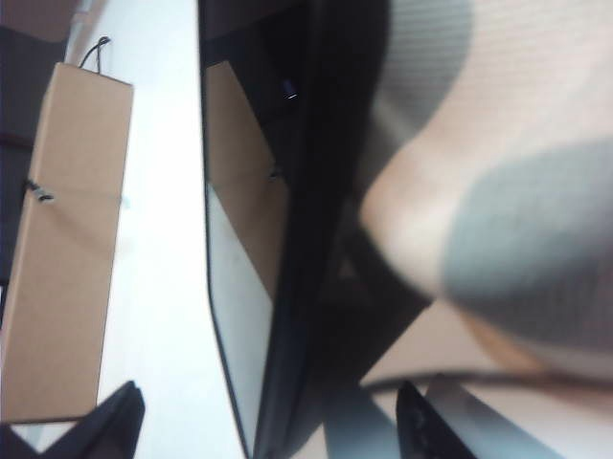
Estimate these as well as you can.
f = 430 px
Operator: What distance is there between the spot at pixel <200, 154> and the spot at pixel <58, 362>?
a) 96 millimetres
b) 44 millimetres
c) 206 millimetres
Robot: c) 206 millimetres
Operator: Give me the depth of the spot at pixel <200, 154>.
a) 261 millimetres
b) 173 millimetres
Robot: a) 261 millimetres
Operator: How far away does the spot at pixel <408, 404> sit from the point where this was shot?
a) 513 millimetres
b) 89 millimetres
c) 286 millimetres
d) 159 millimetres
Robot: b) 89 millimetres
Operator: Identify whichever of the spot at pixel <572, 303> and the spot at pixel <110, 319> lies farther from the camera.
a) the spot at pixel <572, 303>
b) the spot at pixel <110, 319>
Robot: b) the spot at pixel <110, 319>
Operator: The spot at pixel <58, 362> or the spot at pixel <451, 371>, which one's closer?
a) the spot at pixel <451, 371>
b) the spot at pixel <58, 362>
Robot: a) the spot at pixel <451, 371>
